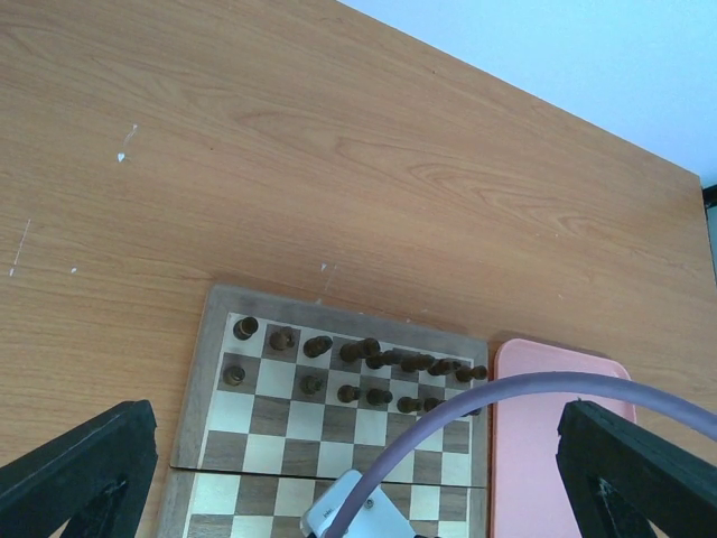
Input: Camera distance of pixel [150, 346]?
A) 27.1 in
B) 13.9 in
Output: B) 13.9 in
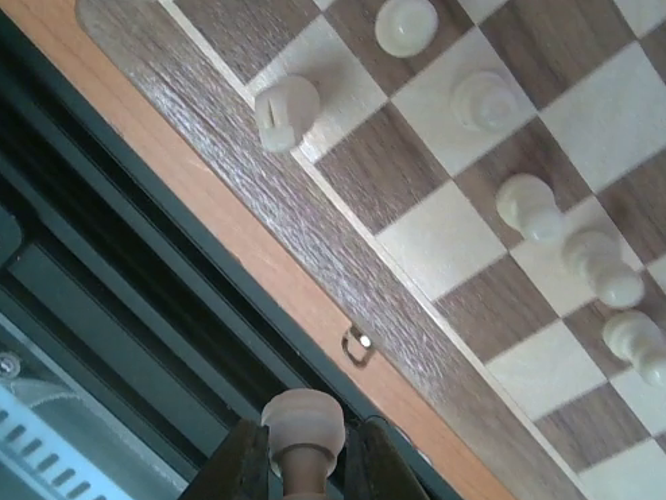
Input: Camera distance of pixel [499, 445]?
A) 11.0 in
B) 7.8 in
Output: B) 7.8 in
